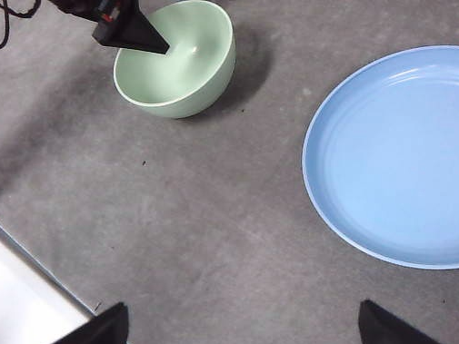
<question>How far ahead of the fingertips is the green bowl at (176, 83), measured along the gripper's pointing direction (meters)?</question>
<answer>I'd say 0.392 m.</answer>
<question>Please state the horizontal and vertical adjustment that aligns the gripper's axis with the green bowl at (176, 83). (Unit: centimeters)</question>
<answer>Move 7.7 cm left and 4.4 cm up.</answer>
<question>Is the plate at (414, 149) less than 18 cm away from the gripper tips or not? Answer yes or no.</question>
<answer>No</answer>
